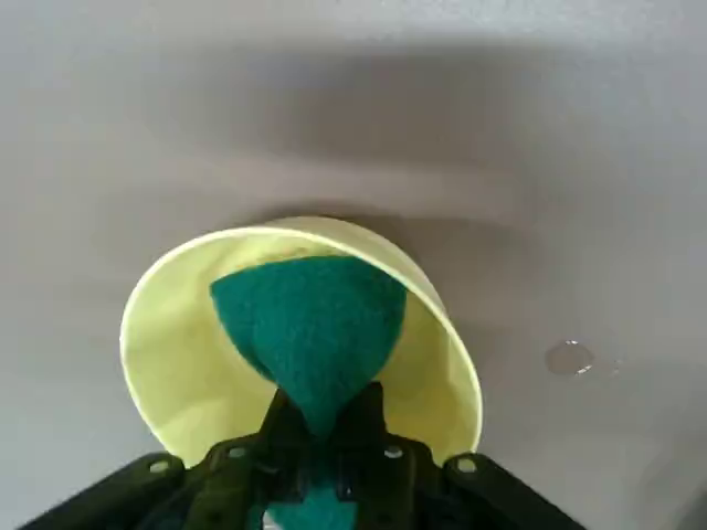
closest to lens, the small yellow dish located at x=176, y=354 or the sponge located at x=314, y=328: sponge
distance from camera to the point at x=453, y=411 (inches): 6
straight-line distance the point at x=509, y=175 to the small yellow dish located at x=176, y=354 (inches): 5
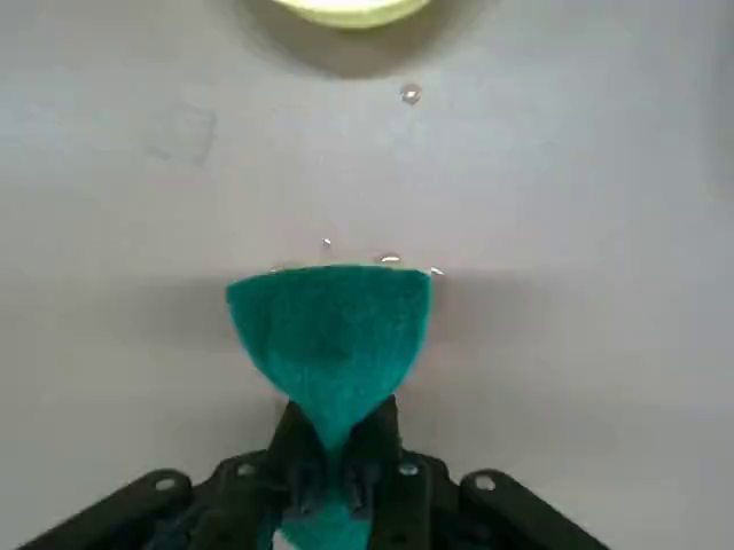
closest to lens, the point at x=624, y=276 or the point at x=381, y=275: point at x=381, y=275
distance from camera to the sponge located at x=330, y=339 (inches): 5
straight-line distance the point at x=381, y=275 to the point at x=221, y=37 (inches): 5
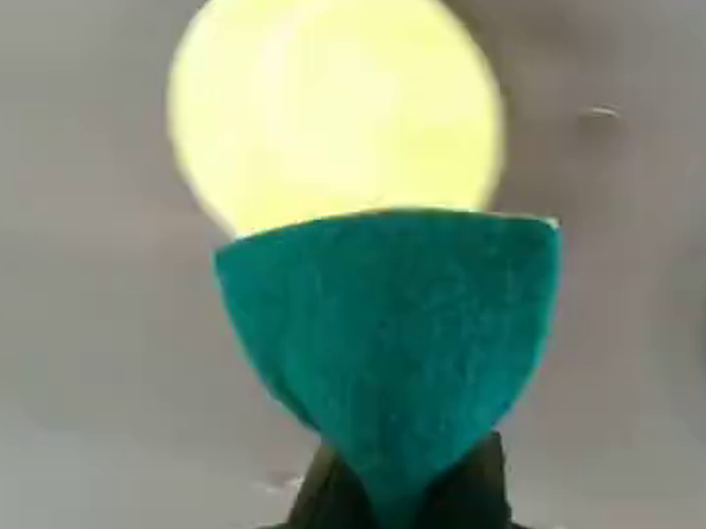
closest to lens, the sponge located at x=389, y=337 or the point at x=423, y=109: sponge located at x=389, y=337
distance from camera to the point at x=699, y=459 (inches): 14
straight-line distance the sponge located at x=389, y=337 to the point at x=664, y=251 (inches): 9
